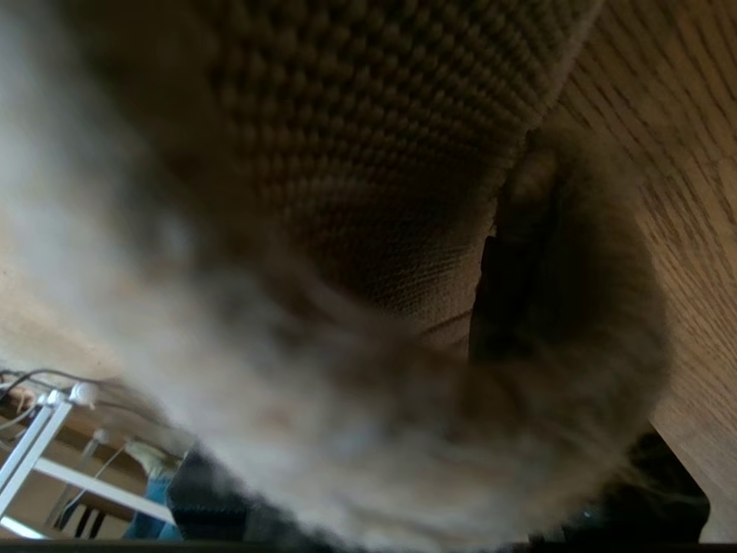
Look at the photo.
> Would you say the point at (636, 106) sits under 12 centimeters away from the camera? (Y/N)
N
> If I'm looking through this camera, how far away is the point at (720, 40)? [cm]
about 14.2 centimeters
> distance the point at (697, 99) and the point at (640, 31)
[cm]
about 3.3 centimeters
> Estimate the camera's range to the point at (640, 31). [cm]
about 14.6 centimeters
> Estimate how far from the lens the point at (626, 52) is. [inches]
about 6.0 inches
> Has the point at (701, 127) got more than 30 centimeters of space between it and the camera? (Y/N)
N
